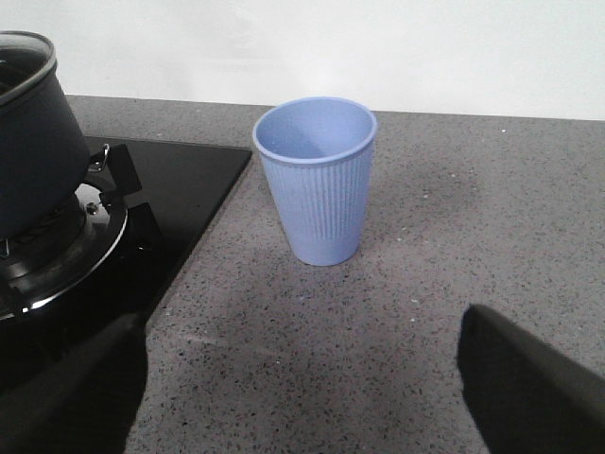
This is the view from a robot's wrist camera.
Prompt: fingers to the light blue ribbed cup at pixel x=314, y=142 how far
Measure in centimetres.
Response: approx. 24.5 cm

